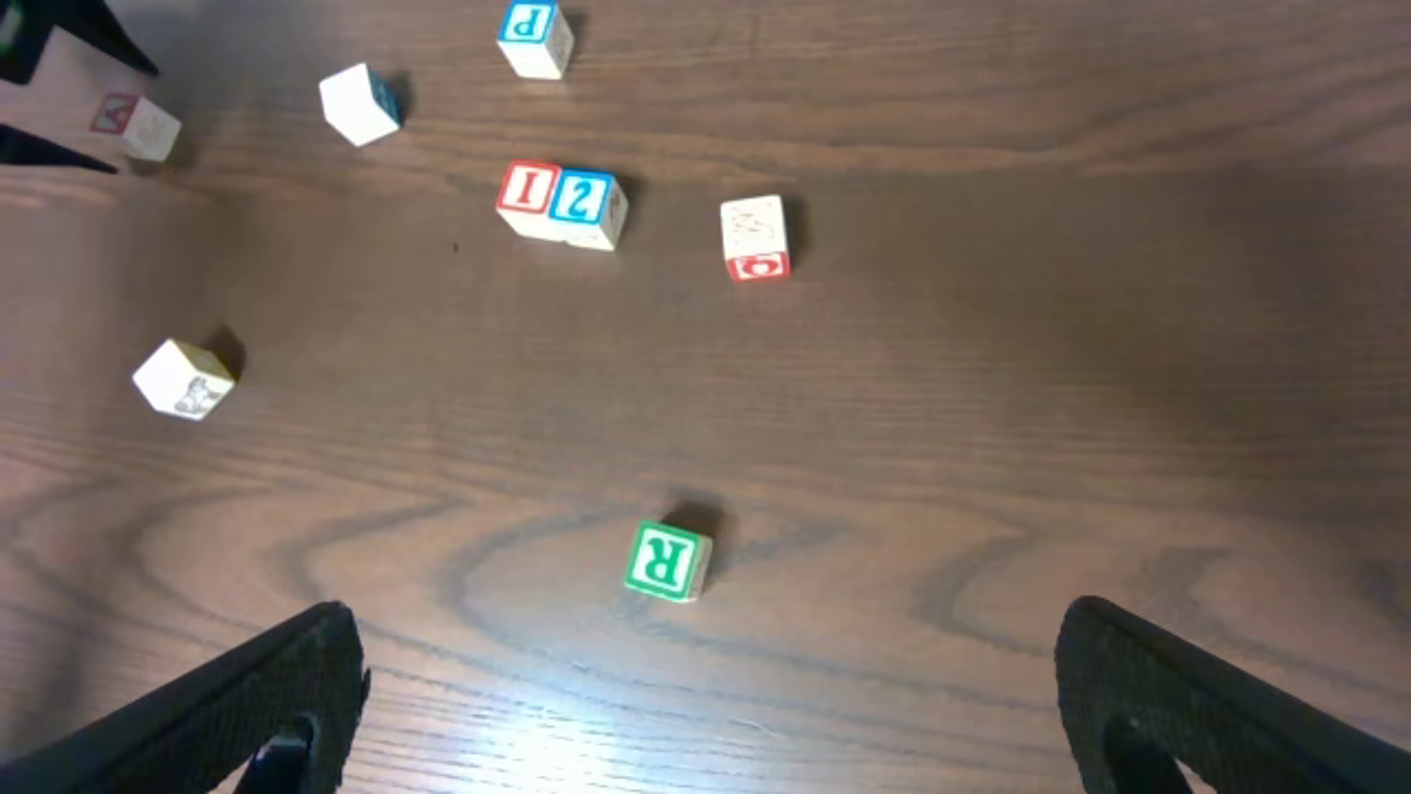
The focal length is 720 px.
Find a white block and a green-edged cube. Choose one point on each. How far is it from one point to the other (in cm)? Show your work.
White block: pixel (184, 378), depth: about 38.9 cm
Green-edged cube: pixel (669, 563), depth: about 31.2 cm
Gap across the image: about 28.2 cm
Depth gap = 38.9 - 31.2 = 7.7 cm
Distance = sqrt(gap across the image^2 + depth gap^2) = sqrt(28.2^2 + 7.7^2) = 29.2 cm
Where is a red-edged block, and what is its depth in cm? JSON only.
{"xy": [766, 265], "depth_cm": 35.1}
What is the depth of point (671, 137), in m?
0.403
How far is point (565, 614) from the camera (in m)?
0.347
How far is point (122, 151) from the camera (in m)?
0.484
